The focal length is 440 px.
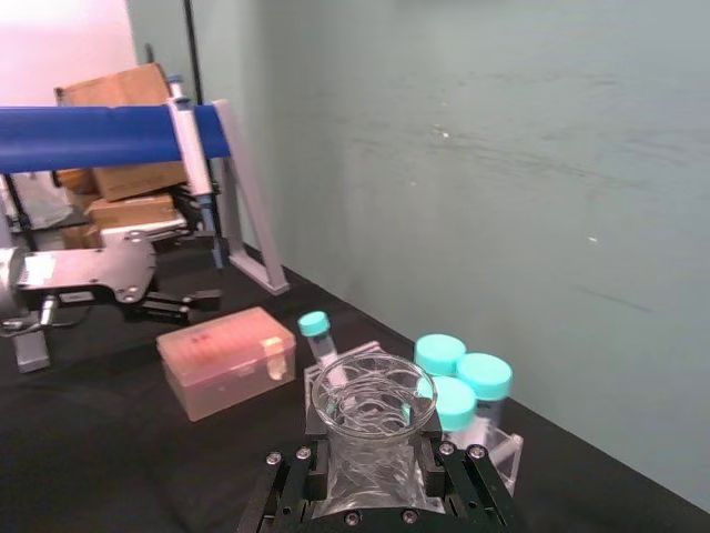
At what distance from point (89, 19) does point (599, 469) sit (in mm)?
2856

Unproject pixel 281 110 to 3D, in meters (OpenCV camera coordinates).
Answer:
(-0.218, -0.477, 1.322)

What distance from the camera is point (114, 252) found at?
14.37 inches

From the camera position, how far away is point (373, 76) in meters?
0.976

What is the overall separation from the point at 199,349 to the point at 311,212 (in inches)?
37.53

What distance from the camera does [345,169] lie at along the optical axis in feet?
3.754

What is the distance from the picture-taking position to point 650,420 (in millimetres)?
693

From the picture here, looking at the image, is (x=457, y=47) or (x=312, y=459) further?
(x=457, y=47)

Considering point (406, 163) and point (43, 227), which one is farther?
point (43, 227)

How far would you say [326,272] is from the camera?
136.9 centimetres

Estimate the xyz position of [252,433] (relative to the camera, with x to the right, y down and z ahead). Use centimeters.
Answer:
(-9.1, 15.0, 39.3)

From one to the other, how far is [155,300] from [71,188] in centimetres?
205.9

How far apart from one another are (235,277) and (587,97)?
60.3 cm

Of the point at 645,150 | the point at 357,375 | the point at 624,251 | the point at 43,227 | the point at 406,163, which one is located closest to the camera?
the point at 357,375

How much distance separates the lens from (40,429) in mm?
395

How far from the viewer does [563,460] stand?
36.4 cm

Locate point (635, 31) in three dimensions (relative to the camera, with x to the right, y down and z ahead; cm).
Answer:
(37.3, -31.2, 57.2)

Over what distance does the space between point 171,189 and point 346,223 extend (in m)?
0.960

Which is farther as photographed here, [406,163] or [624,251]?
[406,163]

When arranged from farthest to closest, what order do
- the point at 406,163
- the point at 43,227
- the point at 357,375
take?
1. the point at 43,227
2. the point at 406,163
3. the point at 357,375

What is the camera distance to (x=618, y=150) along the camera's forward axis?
0.624m

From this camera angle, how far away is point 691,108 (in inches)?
21.51

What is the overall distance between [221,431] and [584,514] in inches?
11.88
